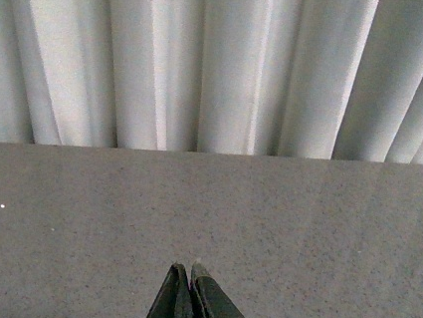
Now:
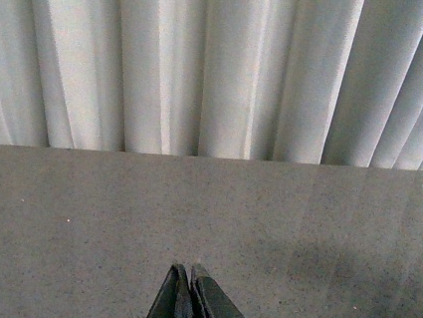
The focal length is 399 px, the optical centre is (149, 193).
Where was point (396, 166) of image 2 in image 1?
[415, 161]
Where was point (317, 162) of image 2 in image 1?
[327, 158]
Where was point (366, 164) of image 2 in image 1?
[382, 160]
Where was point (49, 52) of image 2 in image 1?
[30, 41]
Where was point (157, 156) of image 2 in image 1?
[152, 152]
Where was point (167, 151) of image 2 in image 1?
[163, 146]
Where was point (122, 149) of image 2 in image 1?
[114, 144]
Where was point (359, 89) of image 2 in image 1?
[375, 78]
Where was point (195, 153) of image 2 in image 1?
[194, 148]
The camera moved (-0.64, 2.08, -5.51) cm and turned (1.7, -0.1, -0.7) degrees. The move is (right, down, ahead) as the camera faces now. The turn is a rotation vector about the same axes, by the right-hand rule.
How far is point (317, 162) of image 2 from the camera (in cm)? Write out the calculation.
In image 1: (327, 158)
Lens distortion: small
With the camera's turn undone = (327, 158) rotated by (-1.7, 0.1, 0.7) degrees = (328, 172)
Disparity in x = 328 - 317 = 11 px
Pixels from centre = 328 - 149 = 179 px
Depth = (focal length * move right - pixels from centre * move ahead) / disparity = (399 * (-0.64) - 179 * (-5.51)) / 11 = (-255.36 - (-986.29)) / 11 = 730.93 / 11 = 66.4 cm
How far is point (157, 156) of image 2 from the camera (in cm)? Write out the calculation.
In image 1: (152, 152)
Lens distortion: small
With the camera's turn undone = (152, 152) rotated by (-1.7, 0.1, 0.7) degrees = (153, 164)
Disparity in y = 164 - 156 = 8 px, too small to triangulate
Depth ~ 69.9 cm
